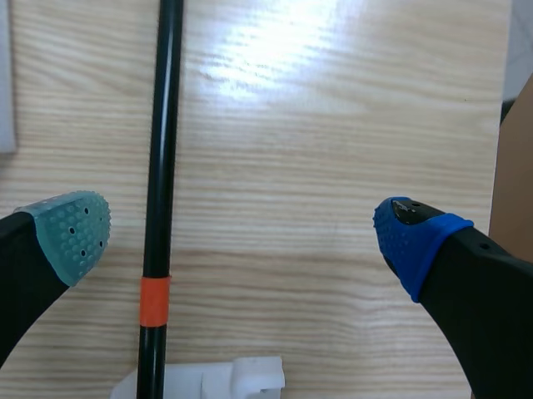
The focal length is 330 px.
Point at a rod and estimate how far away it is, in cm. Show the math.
Location: (156, 268)
Opposite edges: (147, 198), (172, 200)
Apparent size = √((172 − 147)² + (200 − 198)²) = 25 px
True size ≈ 1.1 cm
Depth = focal length × true size ÷ apparent size = 330 × 1.1 ÷ 25 = 14.5 cm
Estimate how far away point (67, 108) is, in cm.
15.3
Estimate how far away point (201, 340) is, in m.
0.171
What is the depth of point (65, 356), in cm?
16.1
